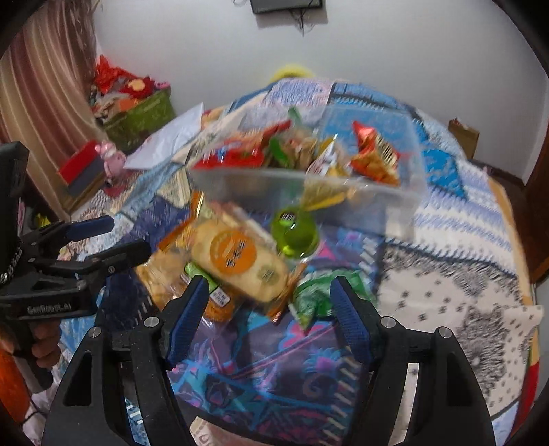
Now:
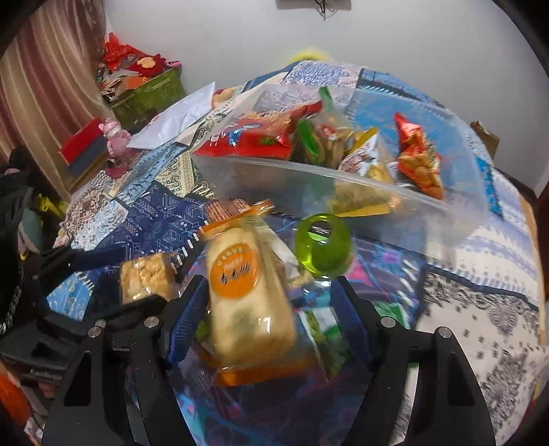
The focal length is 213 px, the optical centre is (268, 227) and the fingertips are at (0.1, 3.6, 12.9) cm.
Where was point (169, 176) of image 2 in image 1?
[169, 190]
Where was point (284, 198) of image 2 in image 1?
[266, 200]
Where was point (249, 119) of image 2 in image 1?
[234, 138]
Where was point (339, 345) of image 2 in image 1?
[308, 299]
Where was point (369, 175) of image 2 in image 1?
[327, 174]
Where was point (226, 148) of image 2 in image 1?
[216, 163]
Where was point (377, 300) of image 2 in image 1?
[339, 270]
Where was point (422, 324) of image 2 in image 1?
[382, 286]
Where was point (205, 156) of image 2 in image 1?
[200, 171]
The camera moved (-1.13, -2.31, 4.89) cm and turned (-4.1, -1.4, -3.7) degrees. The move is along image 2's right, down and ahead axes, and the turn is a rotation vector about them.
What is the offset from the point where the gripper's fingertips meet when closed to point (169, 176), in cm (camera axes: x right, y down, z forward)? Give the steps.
Same point in image 1: (169, 190)
Lens distortion: too large to triangulate
Estimated depth ≈ 28.4 cm
Right of the camera ≈ -14.6 cm
Down from the camera ≈ -7.6 cm
From the fingertips = (right, down, depth) − fingertips = (-14.6, -7.6, 28.4) − (0.1, 3.6, 12.9) = (-14.7, -11.2, 15.5) cm
Between the fingers? no
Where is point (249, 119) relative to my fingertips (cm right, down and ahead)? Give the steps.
Same point in image 1: (234, 138)
Lens distortion: small
With the camera's turn undone = (234, 138) rotated by (4.1, 1.4, 3.7) degrees = (245, 118)
Parallax in x = 245 − 249 = -4 px, too small to triangulate
Estimated depth ≈ 19.6 cm
Right of the camera ≈ -1.9 cm
Down from the camera ≈ -11.0 cm
From the fingertips = (right, down, depth) − fingertips = (-1.9, -11.0, 19.6) − (0.1, 3.6, 12.9) = (-2.0, -14.6, 6.7) cm
Between the fingers? no
